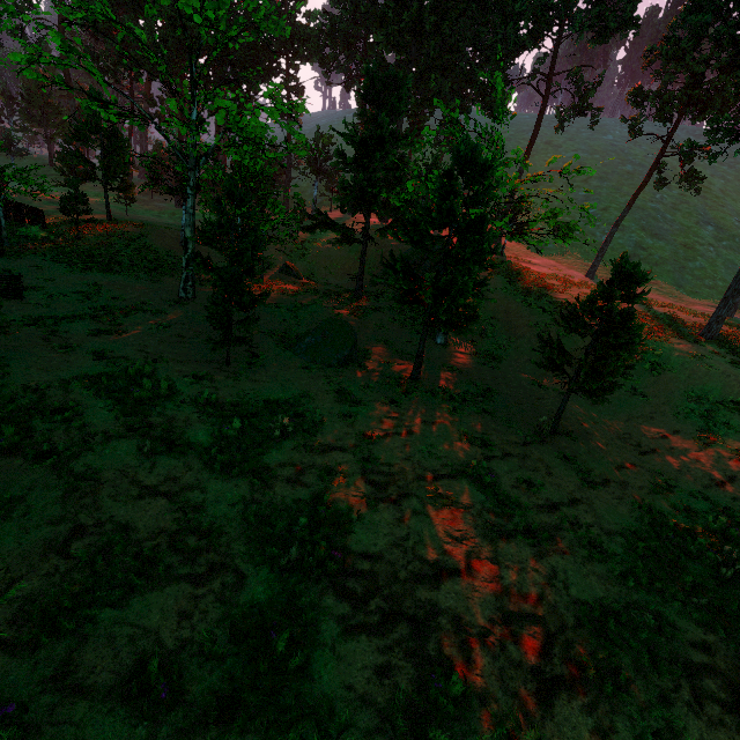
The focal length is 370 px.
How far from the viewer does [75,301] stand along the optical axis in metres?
16.2

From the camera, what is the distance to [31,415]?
8.77m

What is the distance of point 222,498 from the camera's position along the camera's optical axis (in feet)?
25.3

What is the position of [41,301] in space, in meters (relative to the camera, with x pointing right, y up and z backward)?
(-13.79, 2.88, -15.51)

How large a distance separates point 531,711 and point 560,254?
43.2m

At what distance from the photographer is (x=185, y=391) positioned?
36.9 feet

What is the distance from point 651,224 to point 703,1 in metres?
26.6

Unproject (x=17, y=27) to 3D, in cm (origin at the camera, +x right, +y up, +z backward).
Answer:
(-3973, 3868, -4175)

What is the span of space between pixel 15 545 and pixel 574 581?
9975mm

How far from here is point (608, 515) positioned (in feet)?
31.4

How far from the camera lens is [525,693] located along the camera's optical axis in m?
5.31

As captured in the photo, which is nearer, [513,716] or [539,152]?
[513,716]

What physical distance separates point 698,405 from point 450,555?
1542cm

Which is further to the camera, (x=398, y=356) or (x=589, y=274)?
(x=589, y=274)

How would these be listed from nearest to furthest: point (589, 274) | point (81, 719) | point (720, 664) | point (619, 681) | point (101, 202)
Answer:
point (81, 719) → point (619, 681) → point (720, 664) → point (589, 274) → point (101, 202)

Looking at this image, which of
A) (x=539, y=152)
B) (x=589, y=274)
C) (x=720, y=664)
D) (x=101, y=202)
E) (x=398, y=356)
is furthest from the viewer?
(x=539, y=152)

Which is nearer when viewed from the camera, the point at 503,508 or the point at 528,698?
the point at 528,698

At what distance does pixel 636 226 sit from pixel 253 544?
57335 millimetres

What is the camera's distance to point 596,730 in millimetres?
5051

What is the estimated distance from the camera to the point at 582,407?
16.5 m

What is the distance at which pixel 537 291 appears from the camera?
24.9 m

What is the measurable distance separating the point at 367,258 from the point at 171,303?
18609 millimetres

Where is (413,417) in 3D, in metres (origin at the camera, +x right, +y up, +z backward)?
(1.46, -1.62, -12.46)
